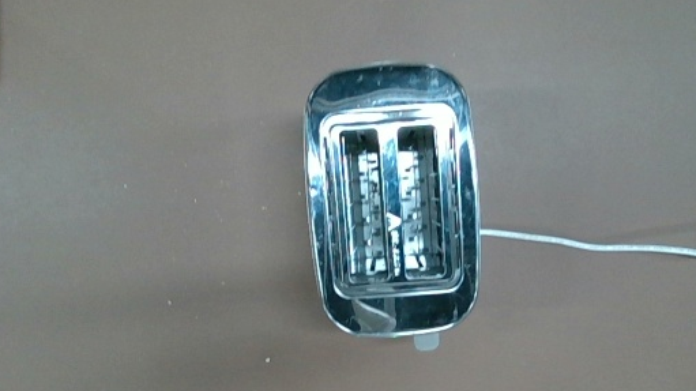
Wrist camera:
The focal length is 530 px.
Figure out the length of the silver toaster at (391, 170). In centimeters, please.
24.5 centimeters
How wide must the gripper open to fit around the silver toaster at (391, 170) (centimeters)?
15.3 centimeters
